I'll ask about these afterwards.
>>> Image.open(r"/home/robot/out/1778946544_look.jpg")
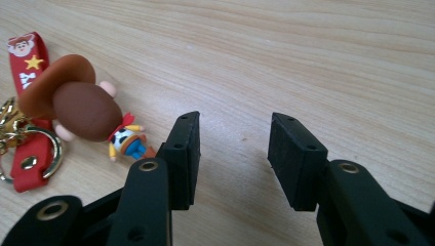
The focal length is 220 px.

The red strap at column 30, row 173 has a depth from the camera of 10.8 centimeters.
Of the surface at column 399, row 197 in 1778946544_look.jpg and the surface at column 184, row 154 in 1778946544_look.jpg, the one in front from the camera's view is the surface at column 184, row 154 in 1778946544_look.jpg.
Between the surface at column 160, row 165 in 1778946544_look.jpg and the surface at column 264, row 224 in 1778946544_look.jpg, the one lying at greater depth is the surface at column 264, row 224 in 1778946544_look.jpg.
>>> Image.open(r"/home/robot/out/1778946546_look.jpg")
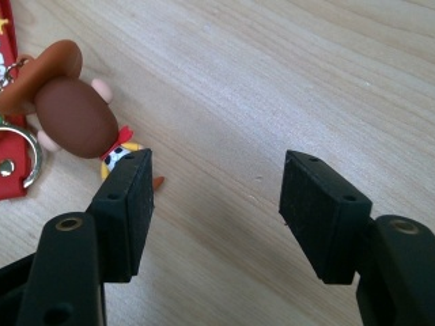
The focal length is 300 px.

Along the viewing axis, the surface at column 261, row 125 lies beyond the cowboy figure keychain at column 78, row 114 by 3.2 centimeters.
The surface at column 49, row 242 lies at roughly 5.9 centimeters from the camera.
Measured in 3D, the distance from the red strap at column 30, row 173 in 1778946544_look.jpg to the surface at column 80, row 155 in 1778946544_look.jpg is 2.2 centimeters.
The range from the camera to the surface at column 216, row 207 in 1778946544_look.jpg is 10.4 centimeters.
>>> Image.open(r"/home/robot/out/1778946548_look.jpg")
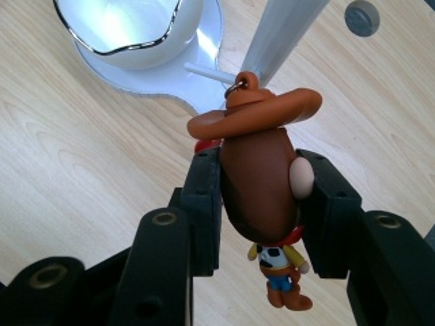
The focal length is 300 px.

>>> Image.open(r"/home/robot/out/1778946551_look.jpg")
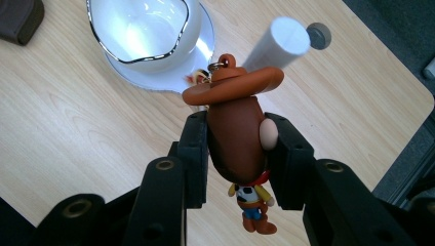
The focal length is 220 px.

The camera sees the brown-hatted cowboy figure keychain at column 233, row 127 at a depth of 9.1 centimeters.
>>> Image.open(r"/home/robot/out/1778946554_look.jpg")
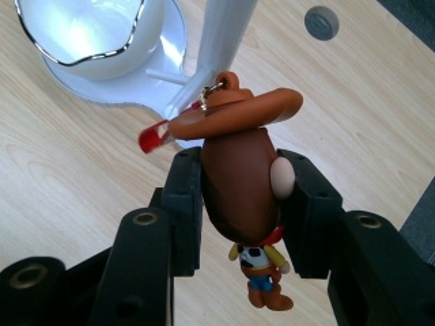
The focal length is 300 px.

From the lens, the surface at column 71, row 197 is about 32.6 centimeters away.
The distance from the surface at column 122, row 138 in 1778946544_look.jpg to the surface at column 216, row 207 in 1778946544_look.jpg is 5.6 centimeters.
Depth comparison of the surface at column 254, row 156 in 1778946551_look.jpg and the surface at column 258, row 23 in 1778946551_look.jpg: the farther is the surface at column 258, row 23 in 1778946551_look.jpg.
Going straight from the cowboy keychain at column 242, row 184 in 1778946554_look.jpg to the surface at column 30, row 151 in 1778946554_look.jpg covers 31.9 centimeters.
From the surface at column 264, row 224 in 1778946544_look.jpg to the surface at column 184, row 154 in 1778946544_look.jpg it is 5.7 centimeters.
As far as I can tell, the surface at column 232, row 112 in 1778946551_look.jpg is 9.2 centimeters from the camera.
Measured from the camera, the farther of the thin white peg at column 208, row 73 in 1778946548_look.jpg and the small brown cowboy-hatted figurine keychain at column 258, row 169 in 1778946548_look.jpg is the thin white peg.
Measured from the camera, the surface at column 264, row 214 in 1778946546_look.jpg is 13.3 centimeters away.
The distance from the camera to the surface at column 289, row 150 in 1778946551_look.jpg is 7.4 centimeters.
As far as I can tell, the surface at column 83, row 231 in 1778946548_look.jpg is 32.9 centimeters from the camera.
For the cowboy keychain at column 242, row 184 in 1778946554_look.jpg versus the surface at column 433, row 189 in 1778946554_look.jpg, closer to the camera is the cowboy keychain at column 242, row 184 in 1778946554_look.jpg.
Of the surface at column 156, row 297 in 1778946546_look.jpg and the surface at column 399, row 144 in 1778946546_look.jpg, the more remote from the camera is the surface at column 399, row 144 in 1778946546_look.jpg.
